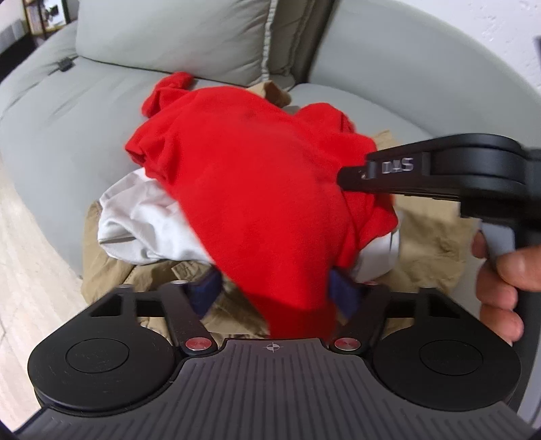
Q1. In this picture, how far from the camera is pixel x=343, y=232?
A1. I'd say 7.2 inches.

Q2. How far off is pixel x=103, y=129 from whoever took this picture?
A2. That's 15.6 inches.

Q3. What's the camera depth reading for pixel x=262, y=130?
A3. Around 8.7 inches.

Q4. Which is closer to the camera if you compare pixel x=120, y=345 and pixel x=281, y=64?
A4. Pixel x=120, y=345 is closest.

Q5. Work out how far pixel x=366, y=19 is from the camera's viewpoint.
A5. Somewhere near 17.2 inches.

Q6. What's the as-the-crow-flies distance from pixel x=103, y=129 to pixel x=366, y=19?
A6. Roughly 24.5 inches.

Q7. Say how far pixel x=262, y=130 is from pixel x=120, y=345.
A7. Somewhere around 8.0 inches.

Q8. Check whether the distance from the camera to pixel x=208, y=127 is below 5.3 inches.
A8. No

